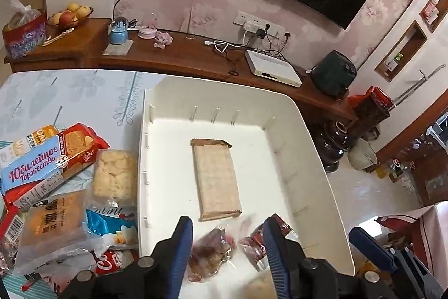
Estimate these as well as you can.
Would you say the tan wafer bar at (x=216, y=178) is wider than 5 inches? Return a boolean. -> False
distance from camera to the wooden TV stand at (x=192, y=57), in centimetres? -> 95.5 centimetres from the camera.
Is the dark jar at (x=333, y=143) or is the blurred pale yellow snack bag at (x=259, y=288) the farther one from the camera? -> The dark jar lies farther out.
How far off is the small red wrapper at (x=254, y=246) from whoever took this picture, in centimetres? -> Its depth is about 27.6 centimetres.
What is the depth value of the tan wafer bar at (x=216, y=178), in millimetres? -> 296 millimetres, roughly.
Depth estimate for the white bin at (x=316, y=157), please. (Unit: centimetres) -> Somewhere near 28.9 centimetres.
